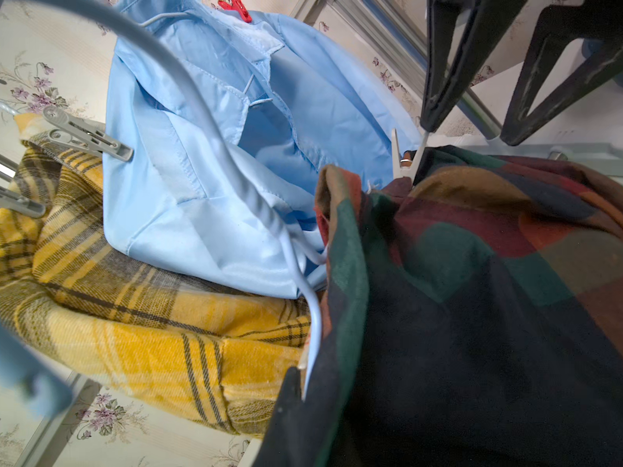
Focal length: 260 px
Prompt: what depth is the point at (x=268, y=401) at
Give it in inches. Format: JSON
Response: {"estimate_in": 7.2}

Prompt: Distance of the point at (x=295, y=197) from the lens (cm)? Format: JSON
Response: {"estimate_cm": 24.4}

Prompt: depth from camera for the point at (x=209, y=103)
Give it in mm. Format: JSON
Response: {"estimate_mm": 240}

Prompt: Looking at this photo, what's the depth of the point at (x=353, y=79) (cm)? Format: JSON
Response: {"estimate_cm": 38.2}

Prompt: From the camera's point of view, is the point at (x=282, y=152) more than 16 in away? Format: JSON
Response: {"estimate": false}

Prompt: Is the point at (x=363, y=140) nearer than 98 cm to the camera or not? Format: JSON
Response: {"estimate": true}

